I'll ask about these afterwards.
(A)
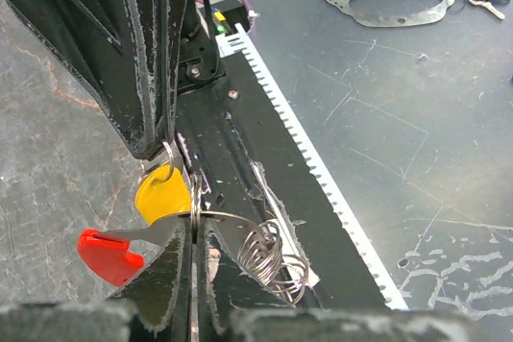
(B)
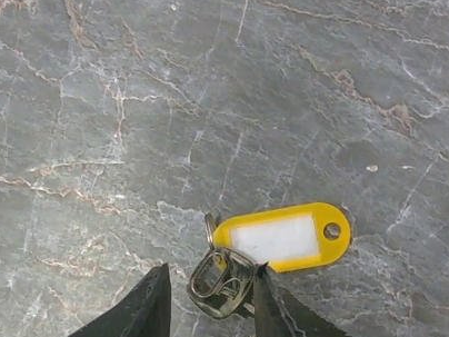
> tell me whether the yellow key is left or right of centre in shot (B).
right
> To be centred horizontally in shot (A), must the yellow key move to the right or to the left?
right
